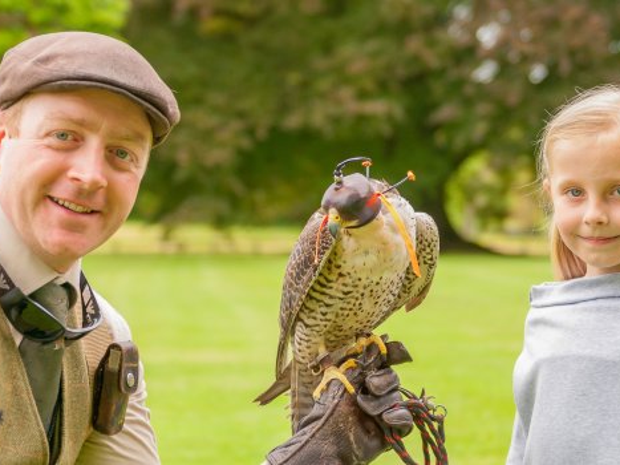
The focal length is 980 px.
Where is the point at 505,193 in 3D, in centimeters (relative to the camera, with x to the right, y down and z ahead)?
(790, -159, 3946)

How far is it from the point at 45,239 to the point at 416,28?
21705 mm

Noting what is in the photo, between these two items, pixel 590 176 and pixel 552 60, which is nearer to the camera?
pixel 590 176

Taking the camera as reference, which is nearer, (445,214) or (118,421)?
(118,421)

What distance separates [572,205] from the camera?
2.38m

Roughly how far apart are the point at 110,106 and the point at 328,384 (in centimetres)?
96

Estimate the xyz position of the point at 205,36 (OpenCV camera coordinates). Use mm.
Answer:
(-2669, -4983, 24841)

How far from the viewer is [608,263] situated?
2393 mm

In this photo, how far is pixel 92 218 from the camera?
2.22 m

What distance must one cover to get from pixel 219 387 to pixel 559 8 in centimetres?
1567

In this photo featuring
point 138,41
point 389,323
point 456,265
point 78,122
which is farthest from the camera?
point 138,41

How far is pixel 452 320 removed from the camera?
11609mm

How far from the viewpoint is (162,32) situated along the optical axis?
79.2ft

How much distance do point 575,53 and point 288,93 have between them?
661 cm

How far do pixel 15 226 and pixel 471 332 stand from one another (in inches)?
352

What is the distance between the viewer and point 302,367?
124 inches

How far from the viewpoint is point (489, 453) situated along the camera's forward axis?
603 centimetres

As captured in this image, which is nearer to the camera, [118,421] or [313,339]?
[118,421]

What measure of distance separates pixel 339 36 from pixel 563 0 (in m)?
5.44

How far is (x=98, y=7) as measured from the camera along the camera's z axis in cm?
1722

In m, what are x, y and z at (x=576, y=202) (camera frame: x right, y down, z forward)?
(0.65, -0.07, 2.38)

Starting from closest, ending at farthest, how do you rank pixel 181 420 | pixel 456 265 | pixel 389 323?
pixel 181 420, pixel 389 323, pixel 456 265

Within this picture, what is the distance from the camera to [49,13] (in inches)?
662
